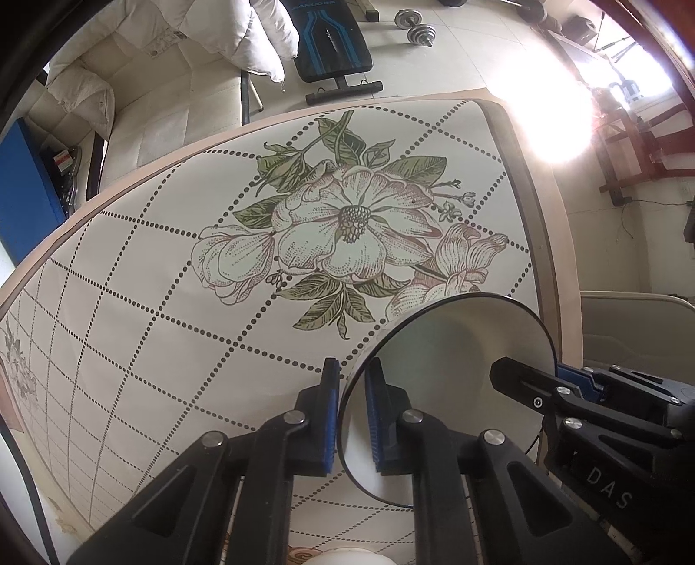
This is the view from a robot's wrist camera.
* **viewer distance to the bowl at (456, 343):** 13 centimetres
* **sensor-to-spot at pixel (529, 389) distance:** 9 centimetres
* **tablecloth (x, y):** (173, 304)
